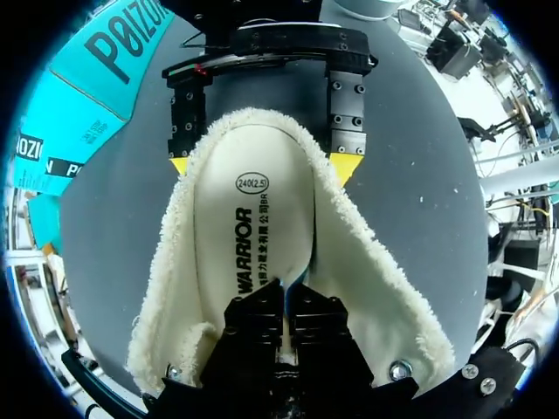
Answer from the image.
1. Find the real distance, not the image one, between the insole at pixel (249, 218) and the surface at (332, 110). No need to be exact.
3in.
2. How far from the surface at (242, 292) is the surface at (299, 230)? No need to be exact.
2in.
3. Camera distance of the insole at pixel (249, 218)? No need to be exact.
4in.
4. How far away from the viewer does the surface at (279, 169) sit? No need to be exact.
4in.
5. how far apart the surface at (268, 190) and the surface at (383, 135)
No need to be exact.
4in.
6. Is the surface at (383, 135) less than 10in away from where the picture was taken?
Yes.
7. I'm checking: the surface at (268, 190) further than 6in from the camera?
No.
